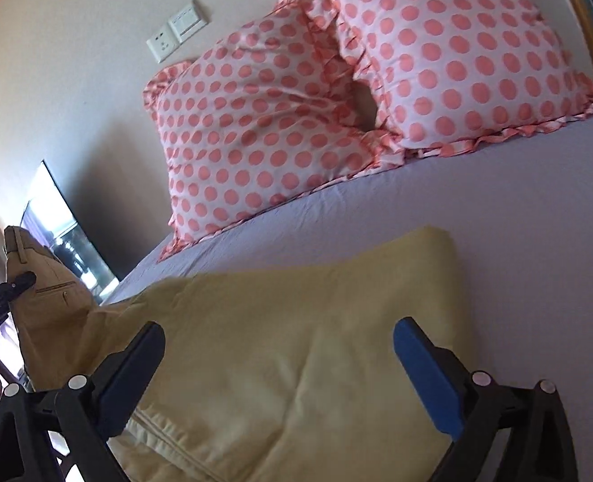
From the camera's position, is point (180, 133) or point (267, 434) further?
point (180, 133)

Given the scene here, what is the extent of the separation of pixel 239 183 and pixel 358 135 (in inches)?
8.78

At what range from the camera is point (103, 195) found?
847 millimetres

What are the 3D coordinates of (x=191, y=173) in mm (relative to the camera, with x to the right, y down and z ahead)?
(-204, -132, 501)

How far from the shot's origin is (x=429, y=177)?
0.306 meters

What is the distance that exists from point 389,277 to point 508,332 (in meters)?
0.090

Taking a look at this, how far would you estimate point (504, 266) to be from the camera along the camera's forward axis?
14.9cm

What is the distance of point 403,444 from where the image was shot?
0.097 meters

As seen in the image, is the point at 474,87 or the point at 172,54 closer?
the point at 474,87

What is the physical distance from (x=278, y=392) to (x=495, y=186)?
26.9cm

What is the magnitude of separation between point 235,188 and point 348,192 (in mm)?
200

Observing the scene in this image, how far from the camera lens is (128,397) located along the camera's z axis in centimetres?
6.7

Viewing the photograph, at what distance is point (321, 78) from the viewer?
0.442m

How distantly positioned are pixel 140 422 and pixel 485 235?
326 mm

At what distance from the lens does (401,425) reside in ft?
0.347

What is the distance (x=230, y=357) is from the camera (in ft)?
0.674

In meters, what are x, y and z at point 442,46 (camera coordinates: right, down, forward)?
(0.199, -0.257, 0.261)

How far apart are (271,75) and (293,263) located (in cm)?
35.4

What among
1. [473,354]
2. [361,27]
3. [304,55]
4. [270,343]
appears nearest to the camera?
[473,354]

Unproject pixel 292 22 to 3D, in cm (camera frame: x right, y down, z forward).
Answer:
(-0.1, -40.1, 39.1)

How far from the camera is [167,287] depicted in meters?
0.334

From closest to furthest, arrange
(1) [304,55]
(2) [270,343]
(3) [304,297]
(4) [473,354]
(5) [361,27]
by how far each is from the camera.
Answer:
(4) [473,354]
(2) [270,343]
(3) [304,297]
(5) [361,27]
(1) [304,55]

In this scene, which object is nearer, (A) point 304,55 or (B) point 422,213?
(B) point 422,213
